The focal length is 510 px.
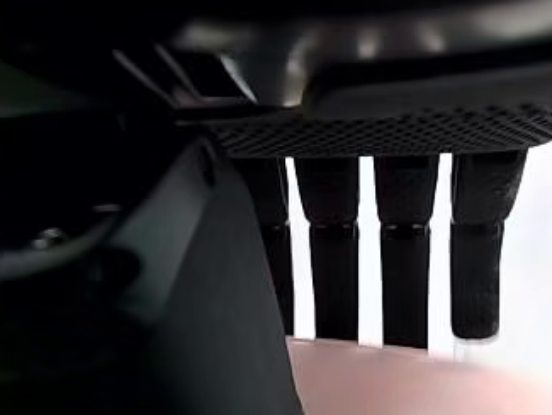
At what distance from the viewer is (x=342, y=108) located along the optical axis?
6.8cm

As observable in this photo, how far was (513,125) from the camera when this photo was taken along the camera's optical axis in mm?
73

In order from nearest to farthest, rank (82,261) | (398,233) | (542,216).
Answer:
1. (82,261)
2. (398,233)
3. (542,216)

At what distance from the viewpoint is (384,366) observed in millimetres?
120

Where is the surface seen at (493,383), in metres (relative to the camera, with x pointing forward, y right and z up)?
(0.120, 0.056, -0.045)

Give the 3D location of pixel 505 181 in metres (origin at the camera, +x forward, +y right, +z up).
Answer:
(0.111, 0.052, 0.006)

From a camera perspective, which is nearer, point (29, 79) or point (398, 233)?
point (29, 79)

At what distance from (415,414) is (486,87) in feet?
0.27

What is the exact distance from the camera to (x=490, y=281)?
0.12 meters

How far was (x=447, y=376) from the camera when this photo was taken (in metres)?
0.12

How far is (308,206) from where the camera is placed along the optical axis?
0.420 feet

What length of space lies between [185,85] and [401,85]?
0.03m

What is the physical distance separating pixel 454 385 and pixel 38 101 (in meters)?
0.10

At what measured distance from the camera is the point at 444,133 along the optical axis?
77 mm

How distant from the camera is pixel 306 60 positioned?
0.06 metres

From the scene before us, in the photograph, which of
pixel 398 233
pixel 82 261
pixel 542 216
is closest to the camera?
pixel 82 261

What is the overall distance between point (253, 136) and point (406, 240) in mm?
68

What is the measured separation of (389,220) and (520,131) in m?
0.06

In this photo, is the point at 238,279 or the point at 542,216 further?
the point at 542,216

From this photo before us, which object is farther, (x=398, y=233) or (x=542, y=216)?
(x=542, y=216)

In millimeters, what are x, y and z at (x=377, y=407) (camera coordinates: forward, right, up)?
(112, 23, -47)

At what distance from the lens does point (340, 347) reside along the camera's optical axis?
0.399 ft

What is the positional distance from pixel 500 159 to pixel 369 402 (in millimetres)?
63
